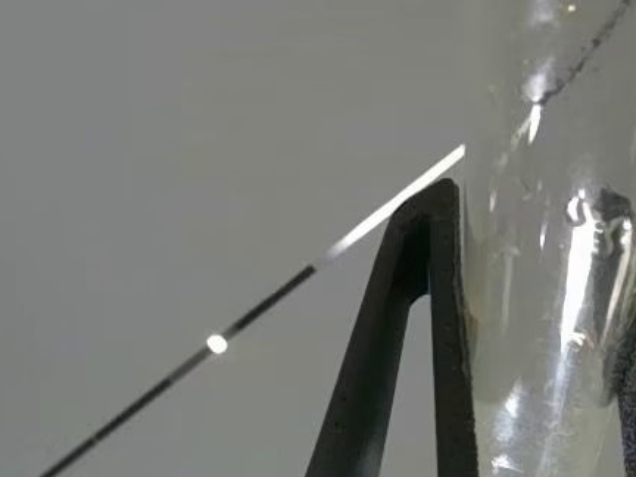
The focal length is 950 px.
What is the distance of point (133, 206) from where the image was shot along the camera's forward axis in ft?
1.35

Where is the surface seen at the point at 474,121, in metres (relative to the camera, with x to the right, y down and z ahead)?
(0.062, -0.046, 0.368)

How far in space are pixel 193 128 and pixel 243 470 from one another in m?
0.15

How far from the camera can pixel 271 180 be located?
394 millimetres

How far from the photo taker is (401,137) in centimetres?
37.8

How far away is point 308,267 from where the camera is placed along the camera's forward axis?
0.40 m

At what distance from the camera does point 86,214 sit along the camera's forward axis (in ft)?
1.36

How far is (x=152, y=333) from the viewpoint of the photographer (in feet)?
1.38

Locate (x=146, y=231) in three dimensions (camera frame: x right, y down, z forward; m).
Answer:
(-0.069, -0.003, 0.412)

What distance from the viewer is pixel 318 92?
1.252ft

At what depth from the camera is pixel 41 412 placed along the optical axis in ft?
1.44

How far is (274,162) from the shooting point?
1.287 feet

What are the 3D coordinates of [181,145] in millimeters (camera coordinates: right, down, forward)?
(-53, -38, 400)
